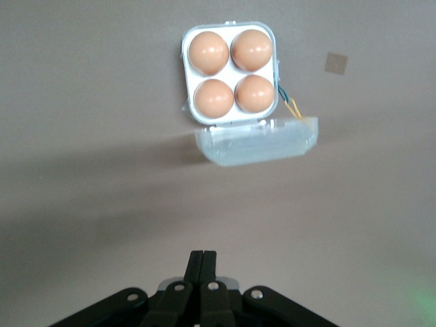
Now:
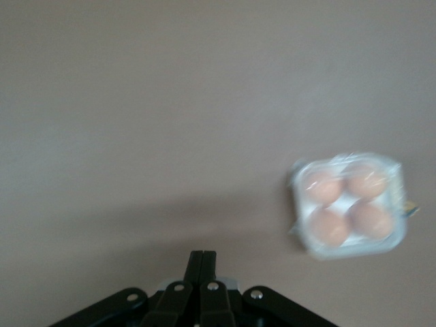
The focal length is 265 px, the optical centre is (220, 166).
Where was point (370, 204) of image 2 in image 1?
[257, 75]
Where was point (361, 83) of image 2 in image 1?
out of view
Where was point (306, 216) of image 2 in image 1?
[194, 89]
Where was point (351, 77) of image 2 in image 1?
out of view
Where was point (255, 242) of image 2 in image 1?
[143, 121]
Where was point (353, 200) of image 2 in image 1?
[242, 73]
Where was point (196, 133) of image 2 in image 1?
out of view
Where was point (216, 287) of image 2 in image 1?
on the gripper
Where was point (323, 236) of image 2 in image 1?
[208, 106]
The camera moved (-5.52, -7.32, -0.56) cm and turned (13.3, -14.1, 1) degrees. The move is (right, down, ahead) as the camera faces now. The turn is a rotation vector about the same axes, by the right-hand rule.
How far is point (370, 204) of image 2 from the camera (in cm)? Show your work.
Same point in image 1: (257, 75)
Lens distortion: small
Corrected for the turn = (257, 75) rotated by (-13.3, 14.1, -1) degrees = (323, 135)
Disparity in y = 135 - 204 = -69 px
Pixels from centre = 135 - 166 = -31 px
Depth = (focal length * move down - pixels from centre * move ahead) / disparity = (265 * (-7.32) - (-31) * (-0.56)) / (-69) = (-1939.8 - 17.36) / (-69) = -1957.16 / (-69) = 28.4 cm
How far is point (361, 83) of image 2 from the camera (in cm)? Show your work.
Same point in image 1: out of view, so can't triangulate
Depth: about 31.9 cm
